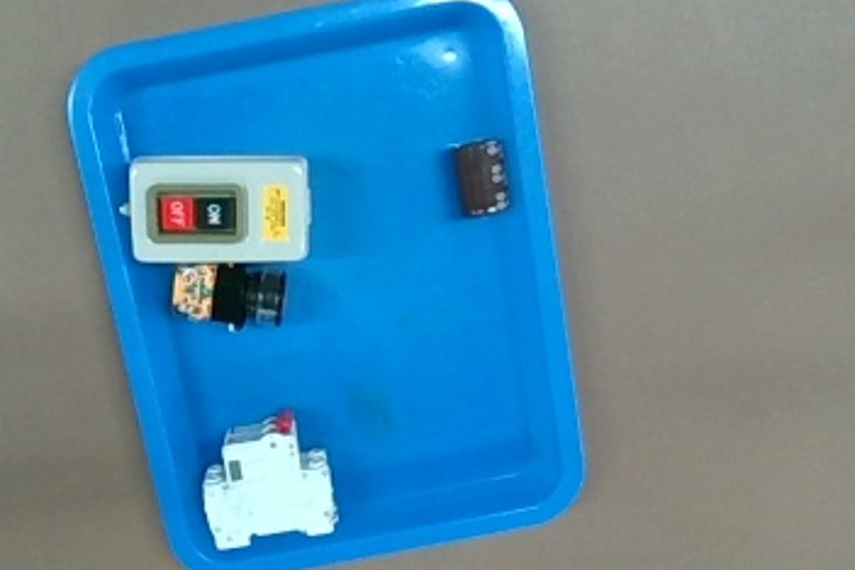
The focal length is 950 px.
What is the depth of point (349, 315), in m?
0.599
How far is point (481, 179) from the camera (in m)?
0.556
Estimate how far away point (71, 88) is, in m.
0.539
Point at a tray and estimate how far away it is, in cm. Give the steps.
Location: (415, 356)
Edges: (283, 16), (387, 551)
Size in the image = sqrt((387 - 283)^2 + (551 - 16)^2) = 545 px
Actual size: about 33.2 cm
Depth = focal length * actual size / size in the image = 950 * 33.2 / 545 = 57.9 cm
